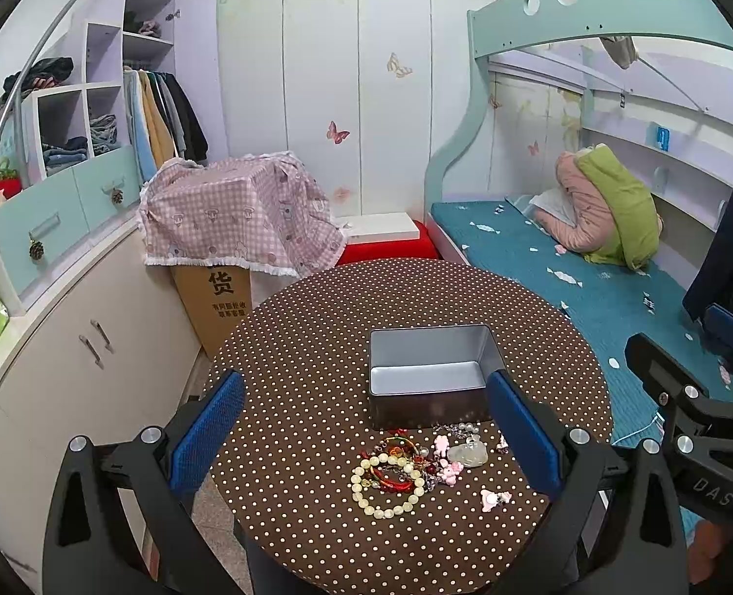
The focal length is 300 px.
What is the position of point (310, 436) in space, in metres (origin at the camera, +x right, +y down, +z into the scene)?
(-0.061, 0.153, 0.303)

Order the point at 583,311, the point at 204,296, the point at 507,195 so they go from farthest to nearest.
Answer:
the point at 507,195 > the point at 204,296 > the point at 583,311

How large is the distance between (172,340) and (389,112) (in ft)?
5.024

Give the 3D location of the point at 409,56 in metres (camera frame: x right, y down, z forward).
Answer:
(0.232, -1.275, 1.203)

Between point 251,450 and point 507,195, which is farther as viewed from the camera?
point 507,195

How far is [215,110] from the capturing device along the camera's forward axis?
119.9 centimetres

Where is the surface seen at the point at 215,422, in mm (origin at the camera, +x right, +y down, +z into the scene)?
(-49, 41, 83)

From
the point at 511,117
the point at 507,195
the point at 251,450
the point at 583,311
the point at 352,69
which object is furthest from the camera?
the point at 507,195

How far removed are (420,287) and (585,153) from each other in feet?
4.290

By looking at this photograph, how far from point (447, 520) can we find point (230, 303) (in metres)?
1.127

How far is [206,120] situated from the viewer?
3.969 ft

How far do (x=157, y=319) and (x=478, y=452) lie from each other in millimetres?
1137

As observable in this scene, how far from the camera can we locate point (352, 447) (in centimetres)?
29.1

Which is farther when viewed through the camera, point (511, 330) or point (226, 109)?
point (226, 109)

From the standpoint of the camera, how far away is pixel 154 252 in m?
0.893

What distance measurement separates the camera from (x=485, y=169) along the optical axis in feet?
5.244

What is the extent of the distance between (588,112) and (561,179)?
768 millimetres

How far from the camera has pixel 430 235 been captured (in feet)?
5.470

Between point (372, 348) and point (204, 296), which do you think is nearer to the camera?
point (372, 348)

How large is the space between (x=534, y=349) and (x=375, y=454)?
0.274 metres

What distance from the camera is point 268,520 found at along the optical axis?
0.710ft

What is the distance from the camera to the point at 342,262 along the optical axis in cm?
148.5

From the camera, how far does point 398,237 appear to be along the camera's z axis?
4.938 ft
